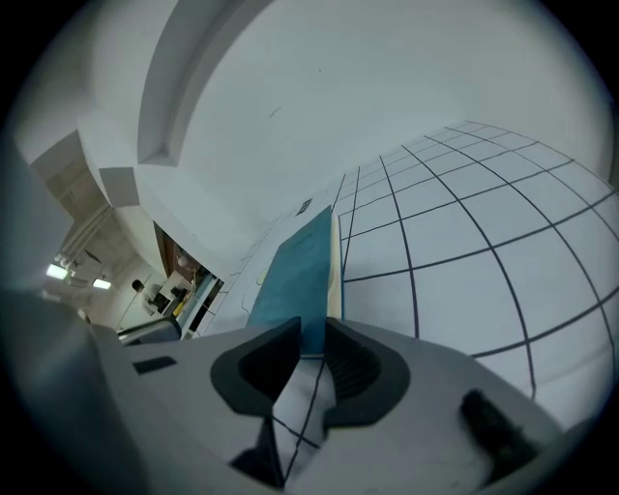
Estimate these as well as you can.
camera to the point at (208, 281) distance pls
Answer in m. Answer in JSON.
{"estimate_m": 0.981}
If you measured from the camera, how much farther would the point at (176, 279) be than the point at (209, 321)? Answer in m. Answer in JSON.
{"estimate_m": 0.988}
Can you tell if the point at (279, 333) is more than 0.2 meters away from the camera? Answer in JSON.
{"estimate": false}
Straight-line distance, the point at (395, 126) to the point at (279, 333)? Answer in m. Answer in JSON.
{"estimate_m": 0.478}
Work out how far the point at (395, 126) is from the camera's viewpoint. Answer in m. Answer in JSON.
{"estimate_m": 0.282}
